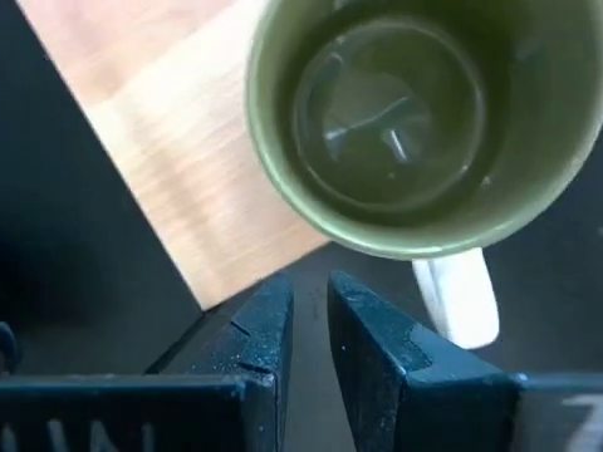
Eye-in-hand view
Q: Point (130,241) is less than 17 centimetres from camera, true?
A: No
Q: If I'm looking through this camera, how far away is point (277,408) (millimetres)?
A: 71 millimetres.
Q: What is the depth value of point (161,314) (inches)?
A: The depth is 10.8 inches.
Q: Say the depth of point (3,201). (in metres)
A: I'd say 0.274 metres.
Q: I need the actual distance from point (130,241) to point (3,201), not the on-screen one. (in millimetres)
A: Looks like 99 millimetres.
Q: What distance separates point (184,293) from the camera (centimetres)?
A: Looks like 27.0 centimetres.
